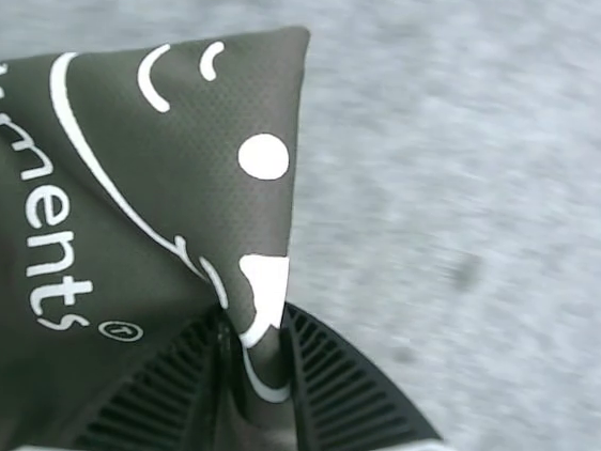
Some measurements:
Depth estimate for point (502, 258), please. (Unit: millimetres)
184 mm
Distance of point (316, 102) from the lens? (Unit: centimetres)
18.3 cm
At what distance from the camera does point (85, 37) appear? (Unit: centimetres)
18.3 cm
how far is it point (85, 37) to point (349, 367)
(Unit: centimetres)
15.8 cm
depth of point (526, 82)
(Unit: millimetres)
188 mm
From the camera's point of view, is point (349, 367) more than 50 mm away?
yes
